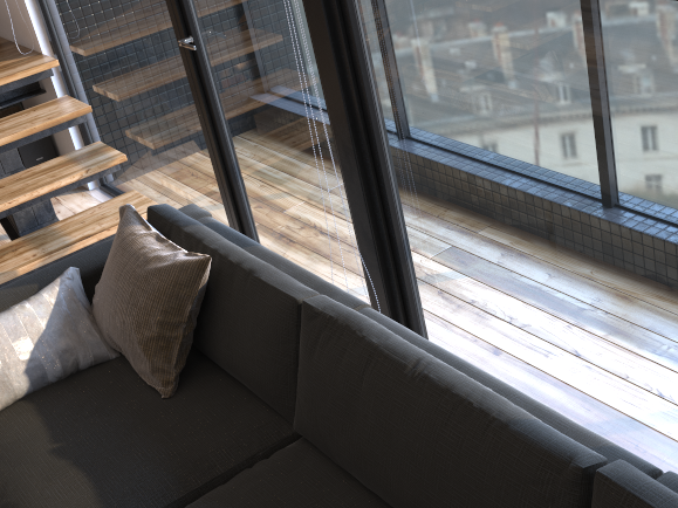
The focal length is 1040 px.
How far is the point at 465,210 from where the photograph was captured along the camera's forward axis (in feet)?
9.05

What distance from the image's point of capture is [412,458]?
219cm

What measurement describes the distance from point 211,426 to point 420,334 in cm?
80

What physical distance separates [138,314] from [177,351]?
15 cm

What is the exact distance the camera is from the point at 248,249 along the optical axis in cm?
311

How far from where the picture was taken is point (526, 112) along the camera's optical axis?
2.37 metres

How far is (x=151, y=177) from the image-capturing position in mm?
4750

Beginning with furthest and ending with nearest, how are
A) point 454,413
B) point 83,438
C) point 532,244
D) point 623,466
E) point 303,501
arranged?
point 83,438
point 532,244
point 303,501
point 454,413
point 623,466

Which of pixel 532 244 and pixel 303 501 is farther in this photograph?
pixel 532 244

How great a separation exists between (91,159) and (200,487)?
247 centimetres

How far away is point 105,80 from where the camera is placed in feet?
15.4

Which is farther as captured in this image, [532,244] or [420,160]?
[420,160]

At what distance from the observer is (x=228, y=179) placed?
157 inches

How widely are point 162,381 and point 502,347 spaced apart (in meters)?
0.94

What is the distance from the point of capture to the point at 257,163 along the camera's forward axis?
12.3 ft

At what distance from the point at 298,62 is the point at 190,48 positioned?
62cm

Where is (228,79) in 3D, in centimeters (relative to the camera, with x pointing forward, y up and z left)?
(365, 61, 38)

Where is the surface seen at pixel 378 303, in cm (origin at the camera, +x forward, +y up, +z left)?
(330, -16, -13)

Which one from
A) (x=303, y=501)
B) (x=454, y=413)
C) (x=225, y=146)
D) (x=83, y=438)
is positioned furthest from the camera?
(x=225, y=146)

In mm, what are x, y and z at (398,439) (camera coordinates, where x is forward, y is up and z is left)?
(2228, -394, -128)

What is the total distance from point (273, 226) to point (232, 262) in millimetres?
1038

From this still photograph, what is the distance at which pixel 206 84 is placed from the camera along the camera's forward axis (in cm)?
380

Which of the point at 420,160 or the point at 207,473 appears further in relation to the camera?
the point at 420,160
